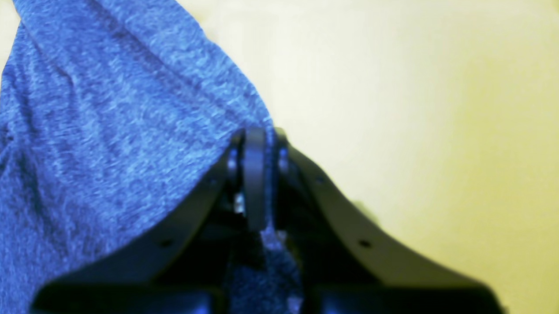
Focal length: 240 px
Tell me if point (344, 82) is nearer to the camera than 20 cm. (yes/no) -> yes
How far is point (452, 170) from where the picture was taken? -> Looking through the camera, point (452, 170) is about 11.7 cm away.
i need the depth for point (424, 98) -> From the lens, point (424, 98) is about 12.0 cm away.
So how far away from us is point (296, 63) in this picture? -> From where the picture was taken, point (296, 63) is about 13.2 cm away.
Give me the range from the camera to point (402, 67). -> From the viewpoint of this photo, point (402, 67) is 12.3 cm away.
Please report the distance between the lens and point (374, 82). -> The scene depth at point (374, 82) is 12.4 cm.
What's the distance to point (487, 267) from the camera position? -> Seen from the camera, point (487, 267) lies at a depth of 11.4 cm.
